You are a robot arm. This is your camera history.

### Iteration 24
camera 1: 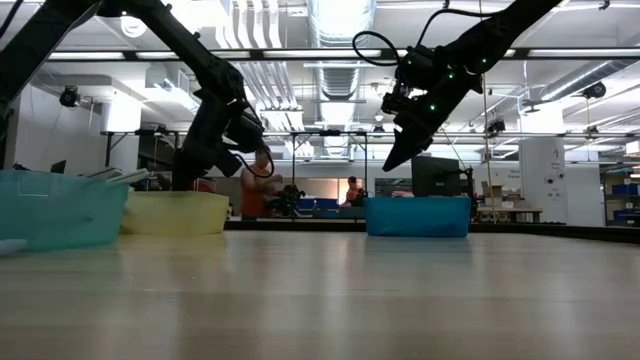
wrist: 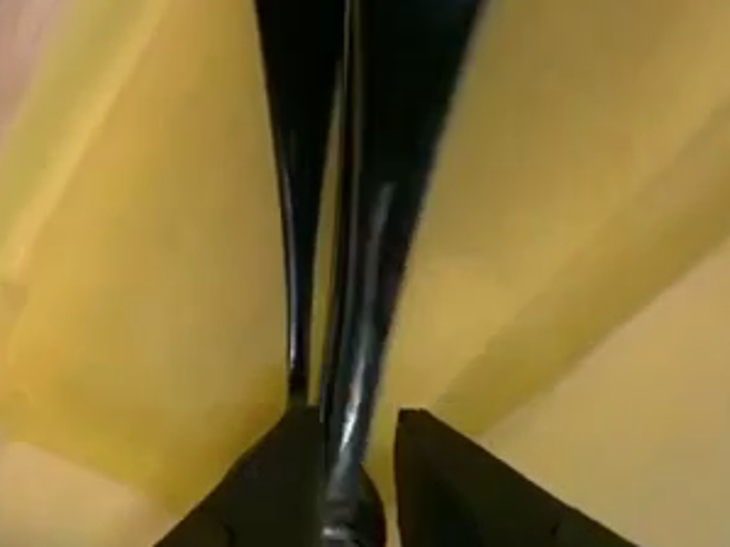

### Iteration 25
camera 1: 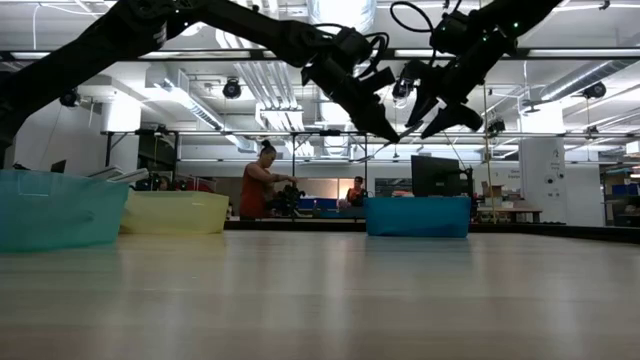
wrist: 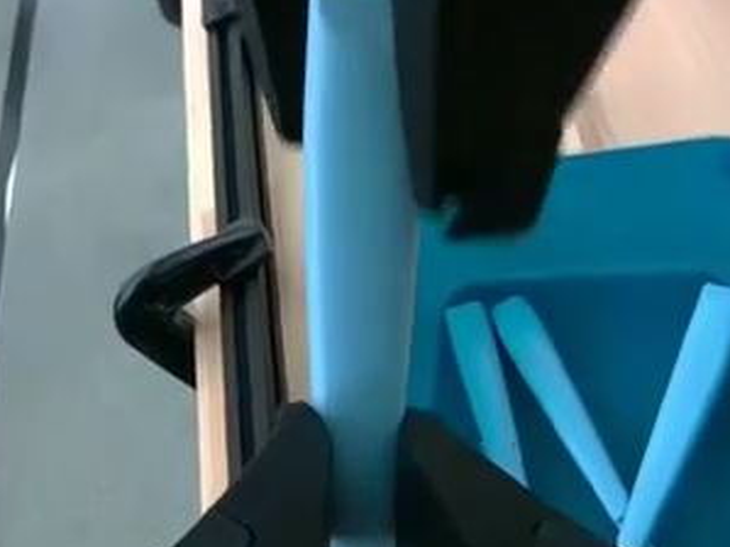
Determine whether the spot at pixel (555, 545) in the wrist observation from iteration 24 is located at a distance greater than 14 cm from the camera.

no

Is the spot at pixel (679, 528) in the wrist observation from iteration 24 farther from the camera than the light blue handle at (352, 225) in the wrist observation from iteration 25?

yes

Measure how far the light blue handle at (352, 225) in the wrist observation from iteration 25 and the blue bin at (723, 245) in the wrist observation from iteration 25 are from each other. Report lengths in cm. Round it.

approx. 20 cm

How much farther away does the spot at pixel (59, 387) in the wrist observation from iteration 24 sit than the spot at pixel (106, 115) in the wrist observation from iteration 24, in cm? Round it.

approx. 4 cm

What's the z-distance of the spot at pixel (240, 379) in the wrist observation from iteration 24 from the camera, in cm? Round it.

approx. 17 cm

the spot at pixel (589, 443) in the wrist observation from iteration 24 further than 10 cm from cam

yes

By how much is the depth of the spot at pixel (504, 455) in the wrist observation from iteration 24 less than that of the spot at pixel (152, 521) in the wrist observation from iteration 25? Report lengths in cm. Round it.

109 cm

